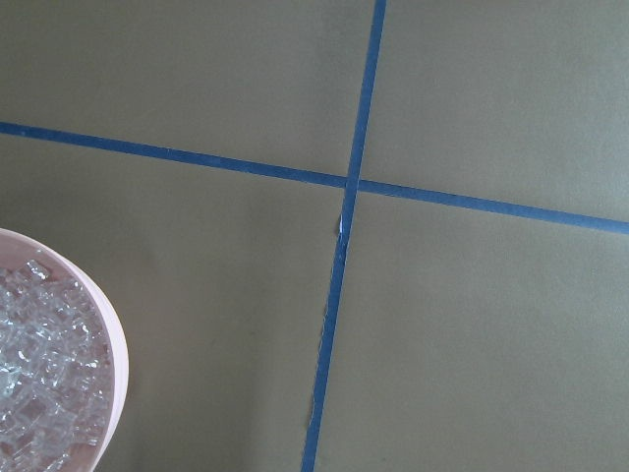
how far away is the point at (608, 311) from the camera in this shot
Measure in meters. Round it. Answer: around 0.39m
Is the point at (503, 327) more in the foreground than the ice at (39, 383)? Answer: no
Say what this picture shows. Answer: A pale pink round container filled with clear, ice-like pieces sits at the edge of a grey-brown surface crossed by two blue lines.
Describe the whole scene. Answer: A plain grey-brown surface fills most of the view, divided into four sections by two blue lines that cross near the upper middle. At the lower left, partly out of frame, is a round pale pink container full of clear, glassy chunks that look like ice or clear plastic. The rest of the surface is mostly empty.
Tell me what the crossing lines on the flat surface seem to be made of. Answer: Probably strips of tape
